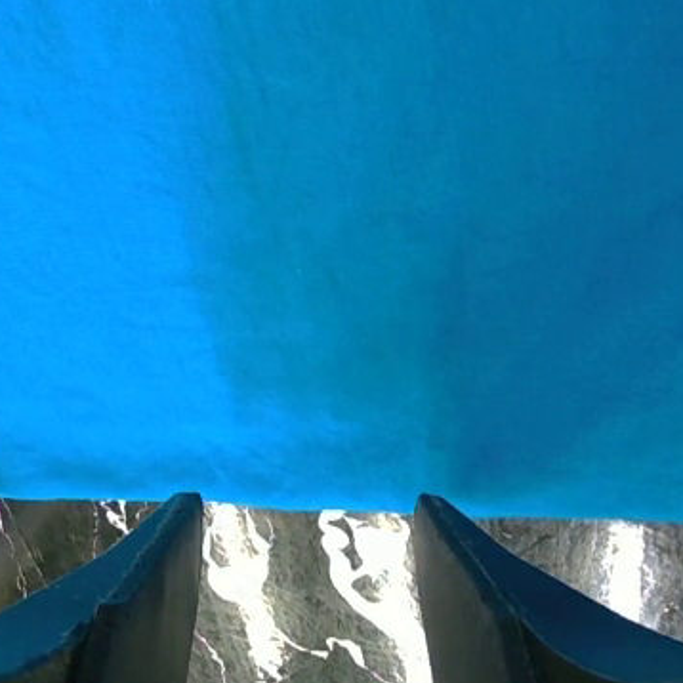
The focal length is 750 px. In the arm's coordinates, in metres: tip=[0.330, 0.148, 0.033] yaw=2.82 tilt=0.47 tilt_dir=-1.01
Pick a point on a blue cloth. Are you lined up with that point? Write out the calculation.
Blue cloth: pixel (512, 233)
Going straight down, the gripper lands at: (342, 451)
Gap right in the image ≈ 0.029 m
Gap up in the image ≈ 0.054 m
Image right, in the arm's axes = (cos(yaw), sin(yaw)) = (cos(2.82), sin(2.82)) = (-0.949, 0.316)
Image up, in the arm's axes = (-sin(yaw), cos(yaw)) = (-0.316, -0.949)
Move = gap right × image right + gap up × image up = 0.029 × (-0.949, 0.316) + 0.054 × (-0.316, -0.949) = (-0.045, -0.042) m
Target = tip + move = (0.330, 0.148) + (-0.045, -0.042) = (0.285, 0.106) m
Length of the move = √((-0.045)² + (-0.042)²) = 0.062 m
Lined up (within 0.02 m)? 0.062 ≥ 0.02, so no
